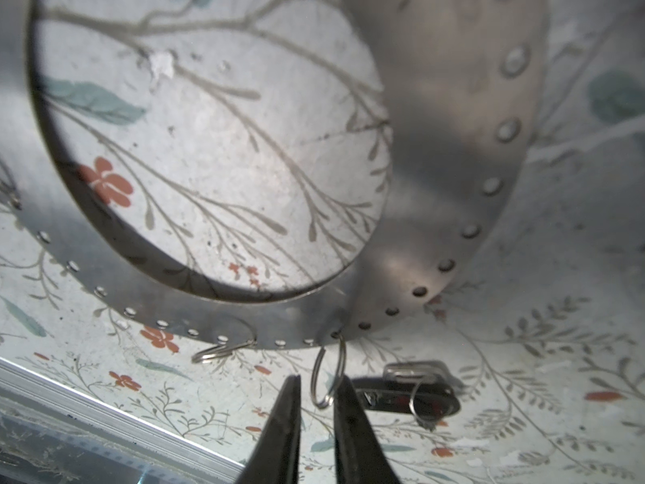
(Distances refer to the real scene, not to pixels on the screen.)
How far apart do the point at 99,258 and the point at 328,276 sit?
77mm

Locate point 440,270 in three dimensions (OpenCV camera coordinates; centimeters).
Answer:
(3.3, 0.7, 7.8)

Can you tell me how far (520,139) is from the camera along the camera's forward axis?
56mm

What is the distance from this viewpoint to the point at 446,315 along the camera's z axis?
88mm

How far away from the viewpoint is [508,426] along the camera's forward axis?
0.122 metres

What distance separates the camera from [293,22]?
4.9 cm

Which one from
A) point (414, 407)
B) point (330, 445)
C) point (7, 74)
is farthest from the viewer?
point (330, 445)

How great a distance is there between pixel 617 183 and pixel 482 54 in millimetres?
40

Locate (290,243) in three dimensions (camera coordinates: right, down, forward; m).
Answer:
(-0.010, 0.000, 0.080)

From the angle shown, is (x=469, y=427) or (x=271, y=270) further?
(x=469, y=427)

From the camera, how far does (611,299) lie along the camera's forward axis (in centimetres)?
7.5

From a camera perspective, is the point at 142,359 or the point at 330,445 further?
the point at 330,445

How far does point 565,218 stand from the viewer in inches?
2.53

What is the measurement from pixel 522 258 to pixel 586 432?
100 mm

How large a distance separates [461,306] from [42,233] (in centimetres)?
13.7

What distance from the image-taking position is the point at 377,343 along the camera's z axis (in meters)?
0.102

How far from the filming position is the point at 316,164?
6.5 cm

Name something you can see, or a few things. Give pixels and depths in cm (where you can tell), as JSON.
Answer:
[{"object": "wide grey metal band", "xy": [439, 176]}, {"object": "black oval fob key", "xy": [406, 397], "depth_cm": 11.0}, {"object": "small wire split ring", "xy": [324, 376]}]
